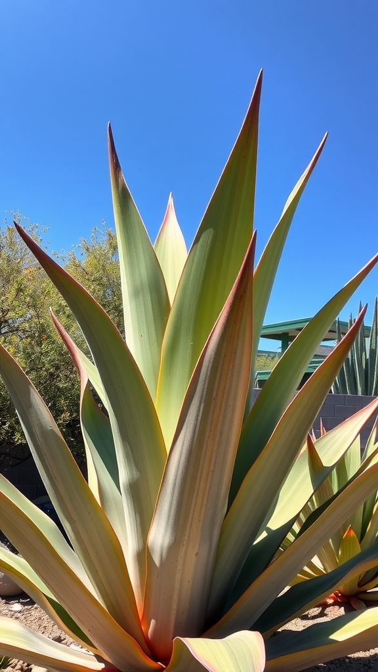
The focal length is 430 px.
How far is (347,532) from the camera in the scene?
1.72 metres

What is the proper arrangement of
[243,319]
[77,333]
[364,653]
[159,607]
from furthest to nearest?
[77,333] → [364,653] → [159,607] → [243,319]

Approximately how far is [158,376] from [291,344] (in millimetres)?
323

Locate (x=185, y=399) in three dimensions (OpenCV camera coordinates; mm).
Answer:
(-6, 108, 741)

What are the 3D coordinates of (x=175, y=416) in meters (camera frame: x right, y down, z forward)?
(-0.03, 0.18, 0.96)

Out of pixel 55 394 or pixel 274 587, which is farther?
pixel 55 394

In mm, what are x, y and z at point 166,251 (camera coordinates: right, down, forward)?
(-68, -254, 1301)

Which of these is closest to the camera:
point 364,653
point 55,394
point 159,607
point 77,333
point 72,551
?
point 159,607

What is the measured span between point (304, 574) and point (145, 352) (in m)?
1.41

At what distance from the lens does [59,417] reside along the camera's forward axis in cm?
431

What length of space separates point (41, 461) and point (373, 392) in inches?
276

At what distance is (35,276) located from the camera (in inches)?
322

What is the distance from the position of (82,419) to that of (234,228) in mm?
693

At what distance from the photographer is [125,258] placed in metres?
1.10

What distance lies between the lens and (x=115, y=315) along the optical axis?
7.95m

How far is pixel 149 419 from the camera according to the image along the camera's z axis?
0.88 m

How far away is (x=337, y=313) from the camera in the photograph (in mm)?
981

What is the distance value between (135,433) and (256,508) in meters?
0.29

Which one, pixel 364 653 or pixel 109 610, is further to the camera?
pixel 364 653

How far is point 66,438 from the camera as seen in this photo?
4.41 meters

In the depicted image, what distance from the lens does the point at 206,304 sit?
3.16 feet

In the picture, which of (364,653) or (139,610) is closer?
(139,610)

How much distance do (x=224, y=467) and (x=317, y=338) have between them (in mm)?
364
